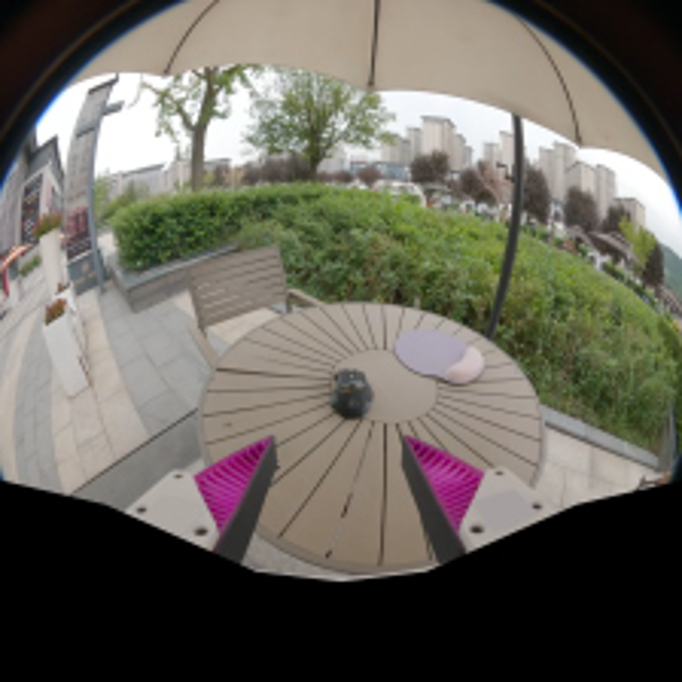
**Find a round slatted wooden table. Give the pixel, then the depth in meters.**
290,412, 0.512 m

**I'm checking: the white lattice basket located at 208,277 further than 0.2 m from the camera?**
No white lattice basket in view.

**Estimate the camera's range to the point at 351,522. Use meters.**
Around 0.325 m.

